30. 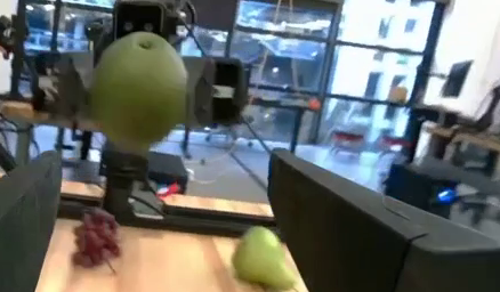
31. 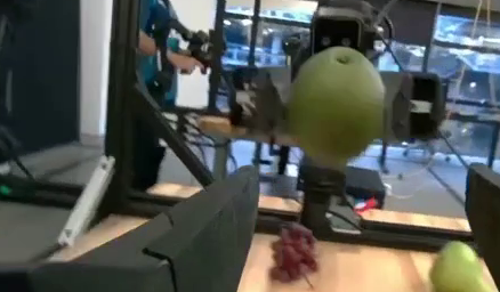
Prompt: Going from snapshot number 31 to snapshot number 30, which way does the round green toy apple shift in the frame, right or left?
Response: Left.

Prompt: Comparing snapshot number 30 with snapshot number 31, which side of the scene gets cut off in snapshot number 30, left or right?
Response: Left.

